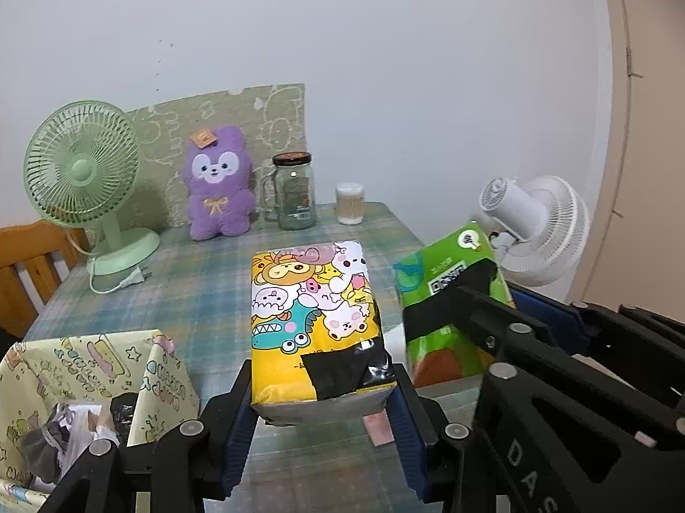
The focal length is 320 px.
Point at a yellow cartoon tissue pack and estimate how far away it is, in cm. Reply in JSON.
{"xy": [318, 355], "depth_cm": 10.7}
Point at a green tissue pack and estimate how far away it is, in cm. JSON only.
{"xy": [442, 355], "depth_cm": 13.2}
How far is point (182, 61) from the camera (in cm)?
47.0
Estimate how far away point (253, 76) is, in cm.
52.3
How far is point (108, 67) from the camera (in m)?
0.426
